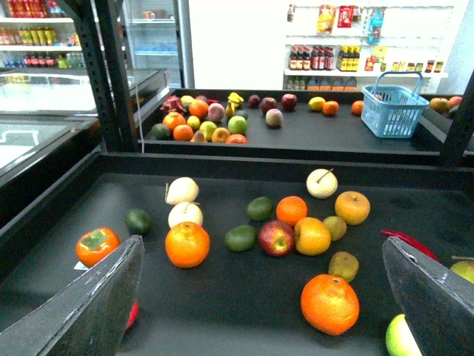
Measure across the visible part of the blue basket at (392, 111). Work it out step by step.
Physical size ≈ 25.5 cm
Edges: (364, 104), (428, 105)
Apparent size = √((428 − 364)² + (105 − 104)²) = 64 px
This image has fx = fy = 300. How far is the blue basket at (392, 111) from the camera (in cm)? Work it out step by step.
Distance from the camera = focal length × physical size / apparent size = 300 × 25.5 / 64 = 119.5 cm
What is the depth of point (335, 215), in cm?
78.6
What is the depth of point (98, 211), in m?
0.810
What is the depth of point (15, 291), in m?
0.589
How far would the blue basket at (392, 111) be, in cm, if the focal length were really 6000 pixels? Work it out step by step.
Distance from the camera = focal length × physical size / apparent size = 6000 × 25.5 / 64 = 2390.6 cm
